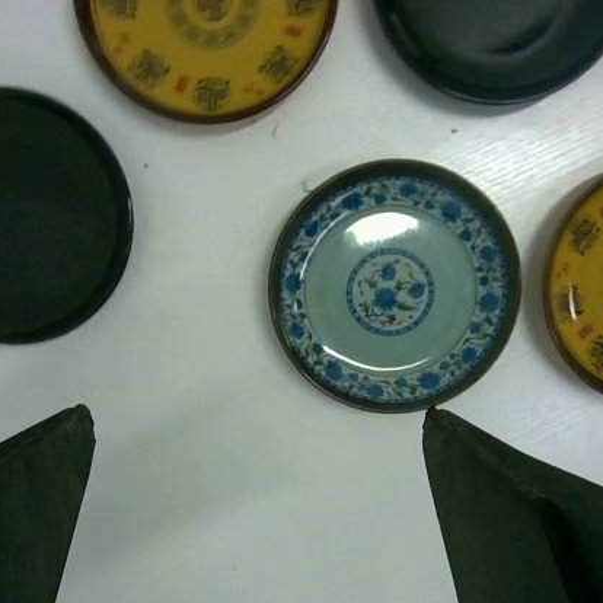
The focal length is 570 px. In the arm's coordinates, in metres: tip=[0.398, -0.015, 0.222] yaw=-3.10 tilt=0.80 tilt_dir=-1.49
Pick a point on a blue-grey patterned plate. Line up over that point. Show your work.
Blue-grey patterned plate: at (396, 284)
Going straight down, the gripper lands at: (284, 356)
Gap right in the picture ≈ 0.070 m
Gap up in the picture ≈ 0.043 m
Picture right, in the arm's axes = (cos(yaw), sin(yaw)) = (cos(-3.10), sin(-3.10)) = (-0.999, -0.042)
Picture up, in the arm's axes = (-sin(yaw), cos(yaw)) = (0.042, -0.999)
Move = gap right · picture right + gap up · picture up = 0.070 · (-0.999, -0.042) + 0.043 · (0.042, -0.999) = (-0.068, -0.046) m
Goal = tip + move = (0.398, -0.015) + (-0.068, -0.046) = (0.330, -0.061) m
Length of the move = √((-0.068)² + (-0.046)²) = 0.082 m
Lined up already (within 0.02 m)? 0.082 ≥ 0.02, so no
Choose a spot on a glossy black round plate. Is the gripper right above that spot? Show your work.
Glossy black round plate: at (8, 216)
Going straight down, the gripper lands at: (284, 356)
Gap right in the picture ≈ -0.167 m
Gap up in the picture ≈ 0.087 m
Picture right, in the arm's axes = (cos(yaw), sin(yaw)) = (cos(-3.10), sin(-3.10)) = (-0.999, -0.042)
Picture up, in the arm's axes = (-sin(yaw), cos(yaw)) = (0.042, -0.999)
Move = gap right · picture right + gap up · picture up = -0.167 · (-0.999, -0.042) + 0.087 · (0.042, -0.999) = (0.170, -0.080) m
Goal = tip + move = (0.398, -0.015) + (0.170, -0.080) = (0.568, -0.095) m
Length of the move = √(0.170² + (-0.080)²) = 0.188 m
Lined up (within 0.02 m)? 0.188 ≥ 0.02, so no
